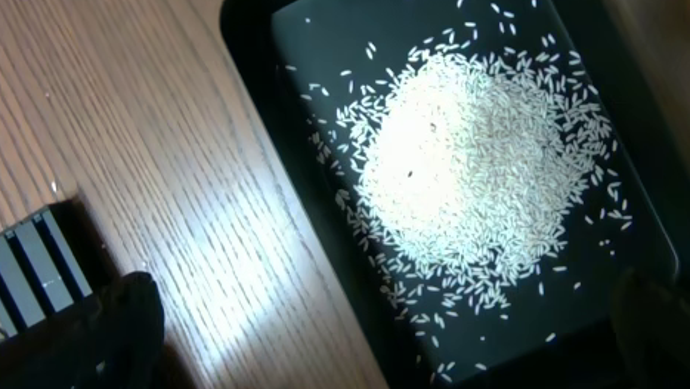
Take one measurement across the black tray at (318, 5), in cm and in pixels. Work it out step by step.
Actual span: about 19.6 cm
Edge pixels: (320, 235), (638, 75)
Span in the image = sqrt((638 - 320)^2 + (235 - 75)^2) = 356 px
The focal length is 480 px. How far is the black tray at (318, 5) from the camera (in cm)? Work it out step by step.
Depth = focal length * actual span / span in the image = 480 * 19.6 / 356 = 26.4 cm
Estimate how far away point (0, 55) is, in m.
0.303
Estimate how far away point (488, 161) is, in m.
0.281
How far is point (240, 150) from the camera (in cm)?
29.3
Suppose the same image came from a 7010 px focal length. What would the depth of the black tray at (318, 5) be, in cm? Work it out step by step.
Depth = focal length * actual span / span in the image = 7010 * 19.6 / 356 = 385.9 cm
